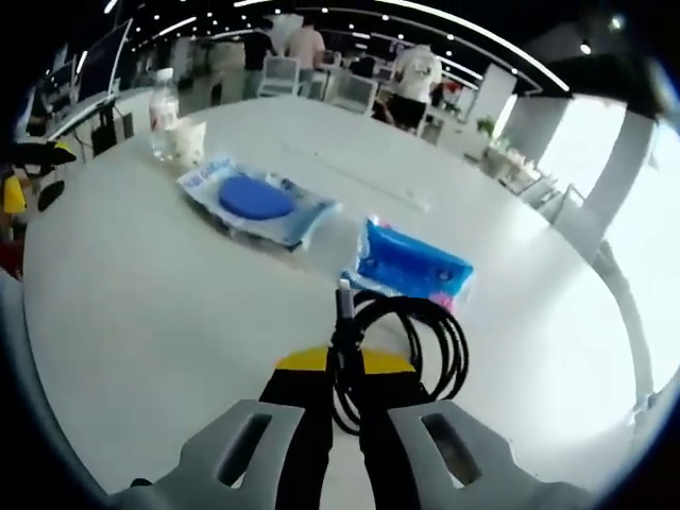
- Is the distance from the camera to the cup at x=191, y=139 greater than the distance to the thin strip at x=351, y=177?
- no
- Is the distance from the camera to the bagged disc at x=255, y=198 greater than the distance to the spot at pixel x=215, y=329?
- yes
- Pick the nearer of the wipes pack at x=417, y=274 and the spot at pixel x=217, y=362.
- the spot at pixel x=217, y=362
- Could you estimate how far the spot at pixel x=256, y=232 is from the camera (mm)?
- approx. 221 millimetres
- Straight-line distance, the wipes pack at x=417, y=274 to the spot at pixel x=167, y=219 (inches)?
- approx. 12.0 inches
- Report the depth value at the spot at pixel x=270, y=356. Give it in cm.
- approx. 15.4 centimetres
